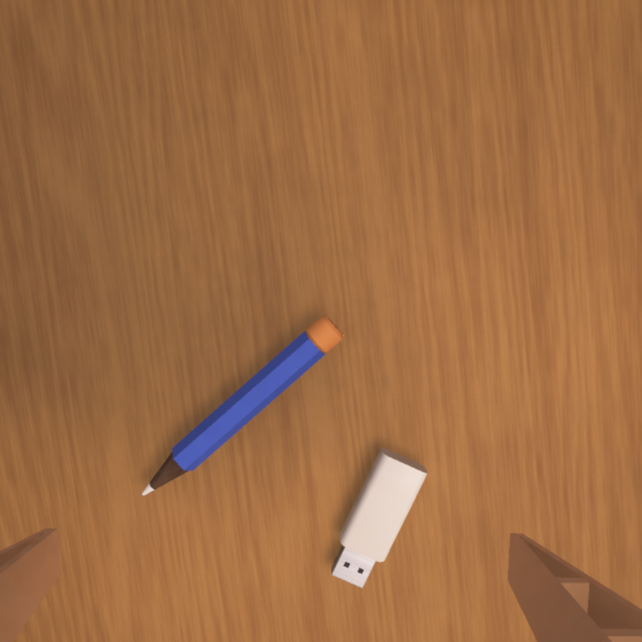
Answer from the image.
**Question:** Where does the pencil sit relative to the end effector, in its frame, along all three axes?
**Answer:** 15 millimetres to the left, then 25 millimetres up, then 46 millimetres forward

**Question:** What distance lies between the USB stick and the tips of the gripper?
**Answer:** 57 millimetres

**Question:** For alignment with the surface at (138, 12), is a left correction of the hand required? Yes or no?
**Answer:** Yes

